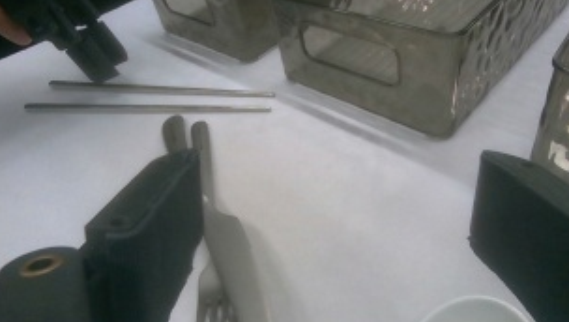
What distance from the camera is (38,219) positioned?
0.912 feet

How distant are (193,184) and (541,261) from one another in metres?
0.074

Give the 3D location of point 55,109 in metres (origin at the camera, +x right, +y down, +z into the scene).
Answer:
(-0.210, -0.047, 0.379)

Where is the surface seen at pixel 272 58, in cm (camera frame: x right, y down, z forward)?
(-1.1, -9.5, 37.7)

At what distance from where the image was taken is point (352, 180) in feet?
0.827

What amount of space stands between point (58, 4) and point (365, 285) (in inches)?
12.73

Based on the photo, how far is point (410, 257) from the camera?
0.208 metres

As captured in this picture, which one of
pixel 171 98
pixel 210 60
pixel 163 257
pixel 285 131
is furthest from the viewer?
pixel 210 60

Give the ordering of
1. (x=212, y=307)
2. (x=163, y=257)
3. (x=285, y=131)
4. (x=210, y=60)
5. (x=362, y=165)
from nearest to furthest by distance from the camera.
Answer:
(x=163, y=257)
(x=212, y=307)
(x=362, y=165)
(x=285, y=131)
(x=210, y=60)

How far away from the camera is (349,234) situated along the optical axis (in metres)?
0.225

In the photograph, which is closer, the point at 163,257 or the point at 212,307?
the point at 163,257

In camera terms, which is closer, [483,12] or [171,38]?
[483,12]

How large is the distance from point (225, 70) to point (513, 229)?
0.327m

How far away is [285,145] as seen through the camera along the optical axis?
0.942 ft

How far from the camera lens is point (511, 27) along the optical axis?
26.4 centimetres

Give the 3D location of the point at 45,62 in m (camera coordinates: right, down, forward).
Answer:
(-0.264, -0.109, 0.455)

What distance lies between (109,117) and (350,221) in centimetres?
23.6

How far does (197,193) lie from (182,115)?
250 millimetres

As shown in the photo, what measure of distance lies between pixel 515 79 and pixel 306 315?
23.0 centimetres

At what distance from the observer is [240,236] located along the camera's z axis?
214mm

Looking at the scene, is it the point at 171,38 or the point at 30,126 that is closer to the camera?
the point at 30,126

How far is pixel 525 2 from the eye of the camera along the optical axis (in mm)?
262

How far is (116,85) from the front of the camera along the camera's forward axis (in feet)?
1.280
